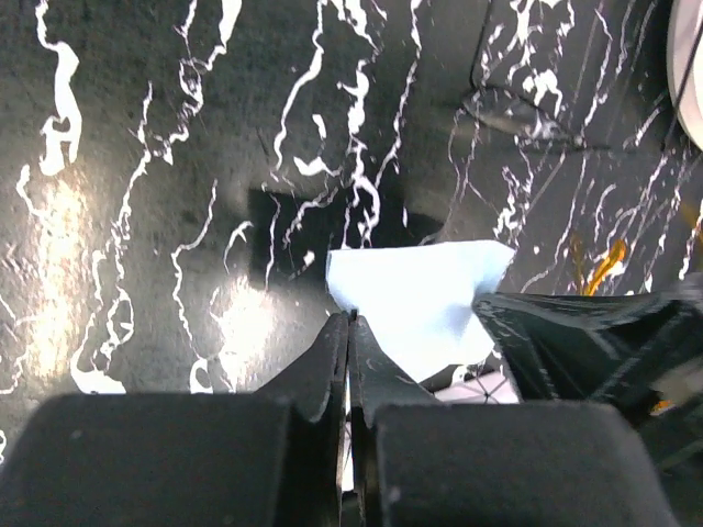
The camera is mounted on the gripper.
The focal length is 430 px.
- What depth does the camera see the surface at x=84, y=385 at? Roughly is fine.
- Roughly 21cm from the viewpoint.
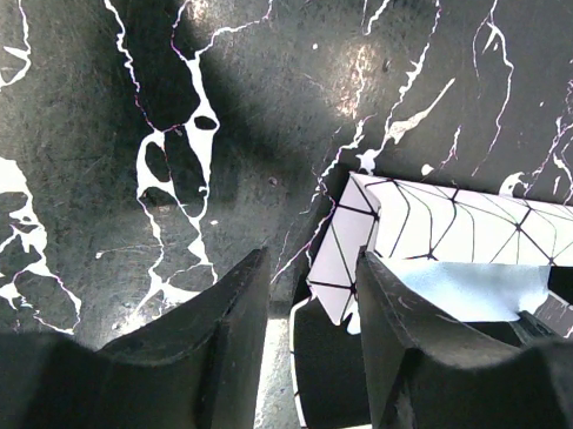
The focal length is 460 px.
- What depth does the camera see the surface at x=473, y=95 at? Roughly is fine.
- Roughly 18cm from the viewpoint.
